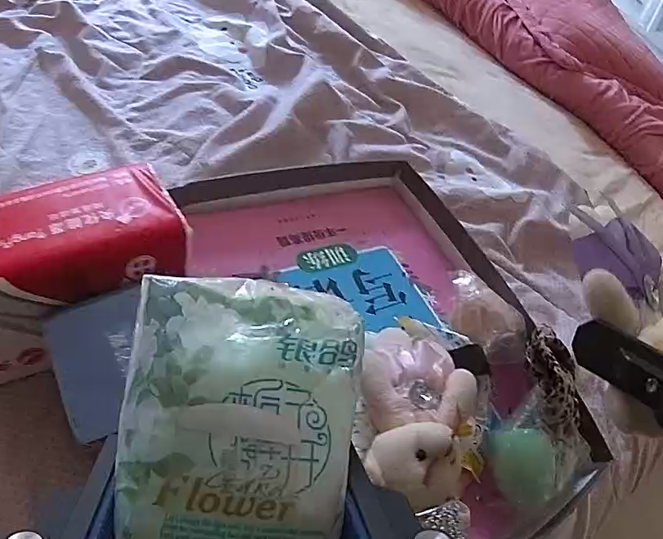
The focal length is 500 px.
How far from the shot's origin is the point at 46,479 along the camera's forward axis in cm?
21.6

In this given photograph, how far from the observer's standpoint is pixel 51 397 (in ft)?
0.810

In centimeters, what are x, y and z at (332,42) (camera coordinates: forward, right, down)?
(59.5, 1.2, -28.8)

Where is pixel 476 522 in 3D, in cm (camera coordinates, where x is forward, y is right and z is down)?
(27.3, 9.6, 15.0)

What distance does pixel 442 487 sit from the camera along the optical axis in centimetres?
21.1

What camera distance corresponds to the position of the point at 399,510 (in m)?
0.088

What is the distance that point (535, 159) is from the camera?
0.542 metres

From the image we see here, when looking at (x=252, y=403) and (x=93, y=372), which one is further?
(x=93, y=372)

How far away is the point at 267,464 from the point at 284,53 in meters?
0.516

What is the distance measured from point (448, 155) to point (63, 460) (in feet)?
1.499

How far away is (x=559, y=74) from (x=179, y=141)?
0.682 metres

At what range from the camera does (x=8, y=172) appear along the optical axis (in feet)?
1.051

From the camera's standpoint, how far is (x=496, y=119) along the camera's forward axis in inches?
25.78

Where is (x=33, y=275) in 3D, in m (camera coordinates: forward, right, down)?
(0.207, -0.139, 0.000)

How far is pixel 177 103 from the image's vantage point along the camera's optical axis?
44.7 cm

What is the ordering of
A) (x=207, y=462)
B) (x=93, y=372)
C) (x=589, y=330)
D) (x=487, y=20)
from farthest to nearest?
(x=487, y=20), (x=93, y=372), (x=589, y=330), (x=207, y=462)

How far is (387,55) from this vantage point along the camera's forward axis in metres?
0.662

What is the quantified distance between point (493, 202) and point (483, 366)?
0.737 feet

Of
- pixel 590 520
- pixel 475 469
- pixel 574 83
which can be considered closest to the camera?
pixel 475 469

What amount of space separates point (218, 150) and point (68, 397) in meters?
0.255

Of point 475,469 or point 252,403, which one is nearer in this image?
point 252,403

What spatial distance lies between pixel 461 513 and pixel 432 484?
22 mm
